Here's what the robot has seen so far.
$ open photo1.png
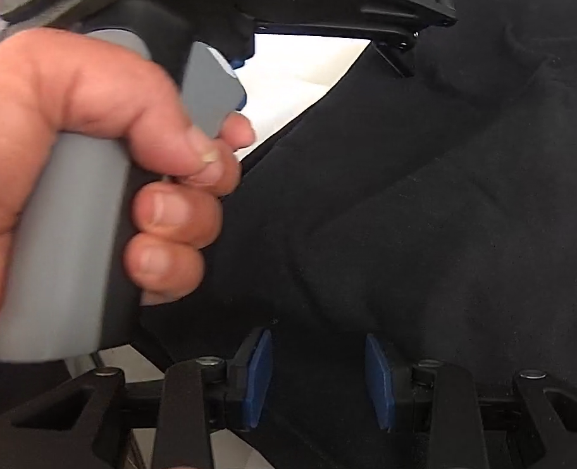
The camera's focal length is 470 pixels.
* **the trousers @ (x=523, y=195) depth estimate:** 7 inches
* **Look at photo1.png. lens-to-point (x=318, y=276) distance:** 8 inches
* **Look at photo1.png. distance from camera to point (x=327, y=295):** 8 inches
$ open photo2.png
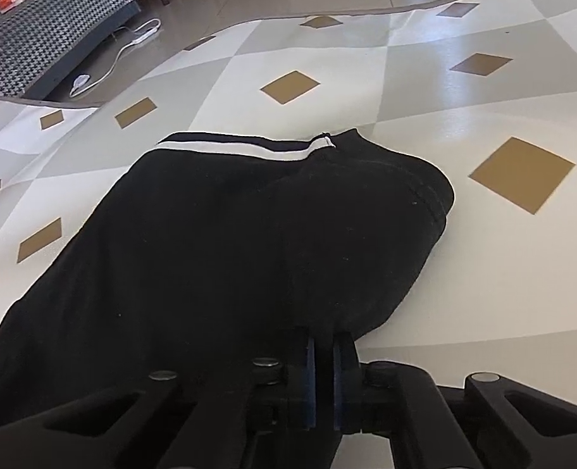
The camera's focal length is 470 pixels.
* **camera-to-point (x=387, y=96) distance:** 15 inches
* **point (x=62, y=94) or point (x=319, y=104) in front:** Point (x=319, y=104)
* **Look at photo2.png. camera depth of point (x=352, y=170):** 7 inches
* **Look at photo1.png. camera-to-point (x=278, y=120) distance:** 12 inches
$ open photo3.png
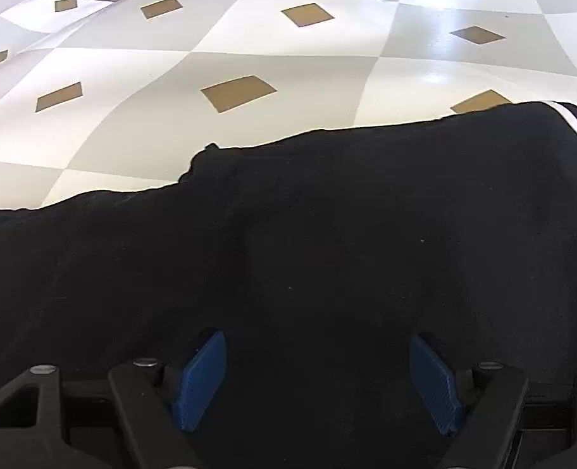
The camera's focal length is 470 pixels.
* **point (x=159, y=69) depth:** 15 inches
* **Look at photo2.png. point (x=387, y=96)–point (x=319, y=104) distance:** 2 inches
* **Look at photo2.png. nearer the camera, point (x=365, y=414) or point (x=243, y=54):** Point (x=365, y=414)
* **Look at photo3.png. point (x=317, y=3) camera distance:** 18 inches
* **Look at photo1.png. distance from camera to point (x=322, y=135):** 10 inches
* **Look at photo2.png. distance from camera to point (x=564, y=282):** 7 inches
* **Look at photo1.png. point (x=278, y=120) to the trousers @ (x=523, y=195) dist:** 7 inches
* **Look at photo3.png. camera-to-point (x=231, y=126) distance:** 11 inches
